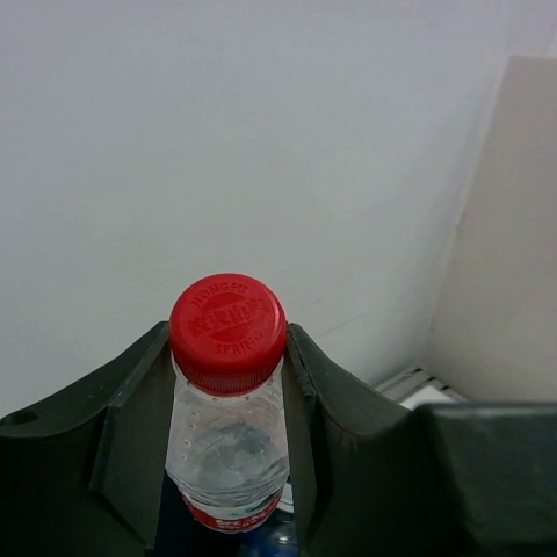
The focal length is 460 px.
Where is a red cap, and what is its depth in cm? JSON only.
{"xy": [228, 322], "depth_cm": 12.6}
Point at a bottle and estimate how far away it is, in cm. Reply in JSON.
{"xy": [228, 455], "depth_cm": 17.8}
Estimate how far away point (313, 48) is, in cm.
44.6
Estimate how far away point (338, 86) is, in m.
0.488
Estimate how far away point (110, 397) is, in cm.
8.6
